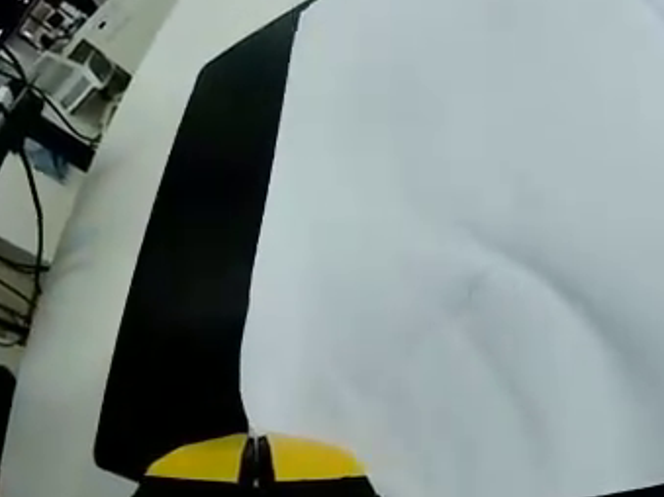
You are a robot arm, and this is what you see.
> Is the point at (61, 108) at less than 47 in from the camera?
No
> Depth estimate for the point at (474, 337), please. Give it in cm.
Its depth is about 10.5 cm.
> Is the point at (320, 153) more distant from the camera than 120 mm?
Yes
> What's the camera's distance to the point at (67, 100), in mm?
Maybe 2498 mm.
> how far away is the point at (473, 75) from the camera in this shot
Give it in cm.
Looks like 14.7 cm.
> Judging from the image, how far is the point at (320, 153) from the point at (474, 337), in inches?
4.2 in or so.
